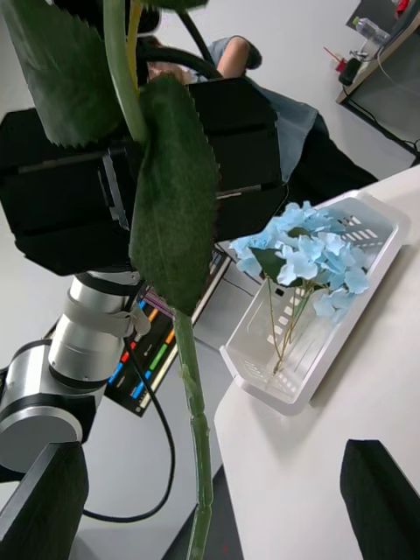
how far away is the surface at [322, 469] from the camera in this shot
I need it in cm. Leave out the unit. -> 44.3
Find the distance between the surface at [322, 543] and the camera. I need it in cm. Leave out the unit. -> 37.9
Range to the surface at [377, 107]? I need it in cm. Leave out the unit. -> 221.9
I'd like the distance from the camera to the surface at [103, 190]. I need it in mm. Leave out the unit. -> 131
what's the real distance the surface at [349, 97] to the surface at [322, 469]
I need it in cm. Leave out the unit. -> 240.0
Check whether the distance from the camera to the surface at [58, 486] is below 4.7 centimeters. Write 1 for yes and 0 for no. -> 0
